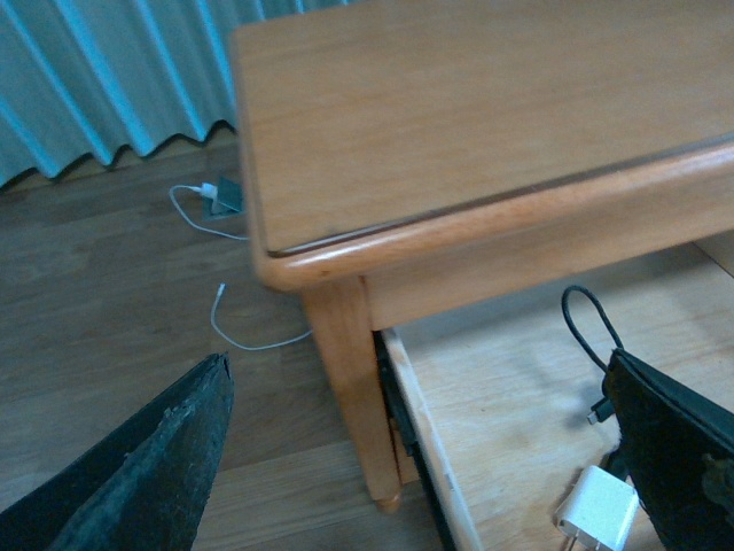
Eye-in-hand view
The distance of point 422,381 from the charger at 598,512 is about 16.0 centimetres.
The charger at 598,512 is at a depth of 29.9 centimetres.
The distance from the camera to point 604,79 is 33.8 centimetres.
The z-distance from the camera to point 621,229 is 30.7 centimetres.
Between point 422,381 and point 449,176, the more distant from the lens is point 422,381.
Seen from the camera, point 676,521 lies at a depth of 8.0 centimetres.
